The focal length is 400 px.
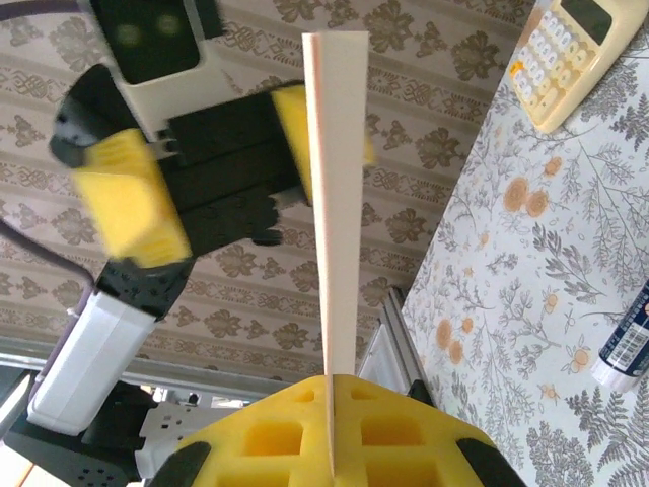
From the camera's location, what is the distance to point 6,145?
23.17 inches

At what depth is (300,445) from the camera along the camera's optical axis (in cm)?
6.5

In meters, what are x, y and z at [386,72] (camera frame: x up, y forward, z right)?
(0.252, 0.582, 0.088)

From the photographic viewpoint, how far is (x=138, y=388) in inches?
17.42

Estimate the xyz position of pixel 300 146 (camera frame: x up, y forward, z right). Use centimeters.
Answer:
(4.6, 18.7, -1.3)

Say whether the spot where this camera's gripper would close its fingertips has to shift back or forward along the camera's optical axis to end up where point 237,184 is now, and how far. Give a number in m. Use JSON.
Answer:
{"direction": "forward", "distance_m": 0.112}

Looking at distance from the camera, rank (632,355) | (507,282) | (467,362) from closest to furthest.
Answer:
(632,355) → (507,282) → (467,362)

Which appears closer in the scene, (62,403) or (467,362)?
(62,403)

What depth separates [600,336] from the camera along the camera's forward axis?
0.987ft

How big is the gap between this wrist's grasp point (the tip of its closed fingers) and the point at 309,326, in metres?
0.69

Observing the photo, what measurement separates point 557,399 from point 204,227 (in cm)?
31.5

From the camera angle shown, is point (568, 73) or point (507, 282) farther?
point (507, 282)

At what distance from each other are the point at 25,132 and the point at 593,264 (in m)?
0.74

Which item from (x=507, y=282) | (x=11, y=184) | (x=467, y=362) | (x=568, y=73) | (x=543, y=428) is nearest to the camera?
(x=543, y=428)

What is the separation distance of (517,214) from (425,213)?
25.8 centimetres

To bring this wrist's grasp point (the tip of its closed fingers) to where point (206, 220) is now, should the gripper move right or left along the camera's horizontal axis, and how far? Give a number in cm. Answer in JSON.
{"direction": "left", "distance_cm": 6.2}

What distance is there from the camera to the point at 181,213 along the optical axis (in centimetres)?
19.7

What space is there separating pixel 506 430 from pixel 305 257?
42.2cm

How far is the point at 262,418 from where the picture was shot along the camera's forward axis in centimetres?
7.1

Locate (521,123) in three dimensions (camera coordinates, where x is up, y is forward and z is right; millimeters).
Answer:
(140, 459, 227)

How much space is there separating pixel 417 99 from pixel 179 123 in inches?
19.20

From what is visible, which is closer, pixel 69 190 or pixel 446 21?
pixel 446 21

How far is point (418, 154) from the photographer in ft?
2.10

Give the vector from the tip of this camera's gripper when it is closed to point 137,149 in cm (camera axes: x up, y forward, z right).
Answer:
(7.1, 5.4, -7.2)

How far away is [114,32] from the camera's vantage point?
167 mm

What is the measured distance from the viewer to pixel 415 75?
58.6 centimetres

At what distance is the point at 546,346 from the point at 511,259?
0.344 ft
